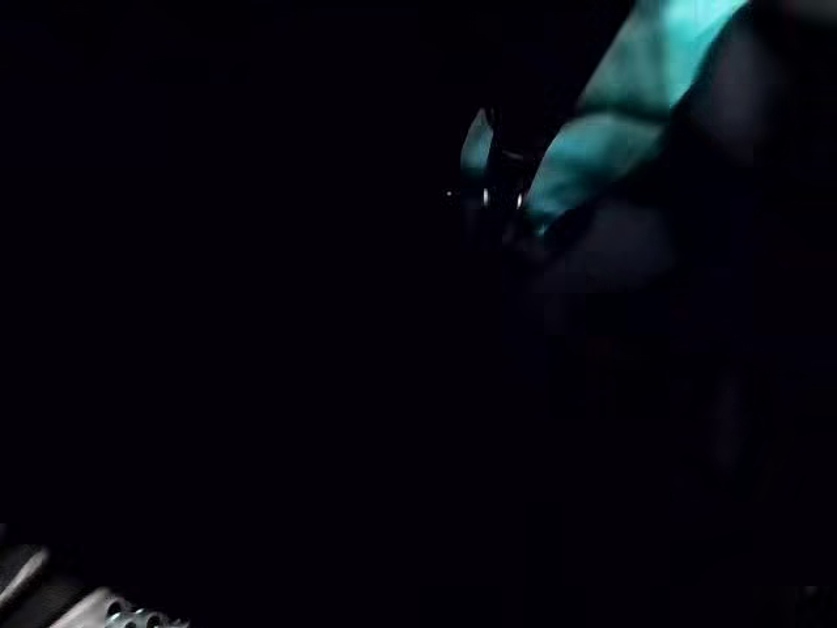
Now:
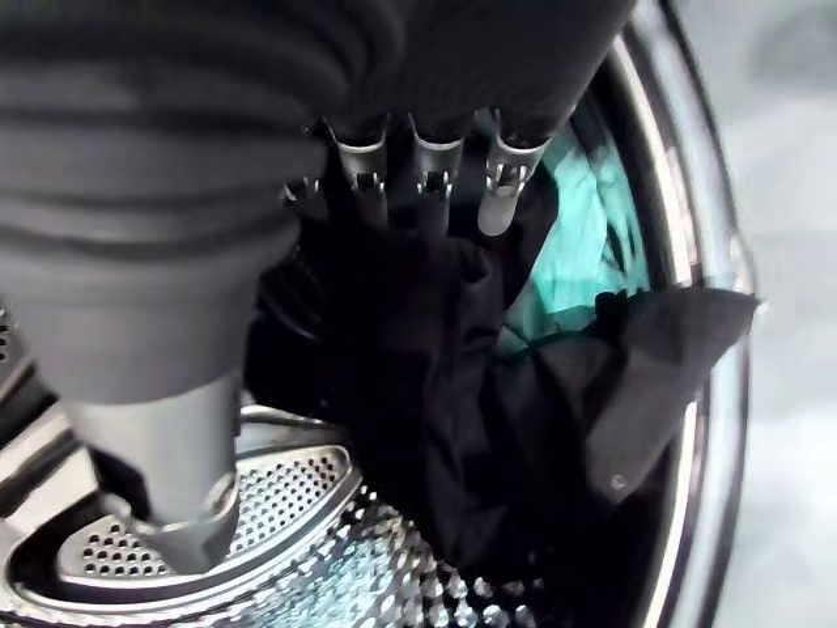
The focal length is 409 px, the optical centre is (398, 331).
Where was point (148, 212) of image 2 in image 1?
moved
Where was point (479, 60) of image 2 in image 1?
moved
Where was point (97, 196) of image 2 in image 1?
moved
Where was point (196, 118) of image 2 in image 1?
moved
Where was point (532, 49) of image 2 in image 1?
moved
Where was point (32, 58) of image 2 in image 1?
moved
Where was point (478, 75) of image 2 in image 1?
moved
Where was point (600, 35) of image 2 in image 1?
moved
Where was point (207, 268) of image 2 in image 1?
moved
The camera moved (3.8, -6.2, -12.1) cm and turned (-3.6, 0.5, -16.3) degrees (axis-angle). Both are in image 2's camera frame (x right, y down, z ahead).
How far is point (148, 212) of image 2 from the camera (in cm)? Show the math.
Match in image 1: it moved, so can't triangulate
Depth by eye ~ 4.3 cm
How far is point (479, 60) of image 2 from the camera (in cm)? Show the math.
Match in image 1: it moved, so can't triangulate
Depth by eye ~ 6.3 cm
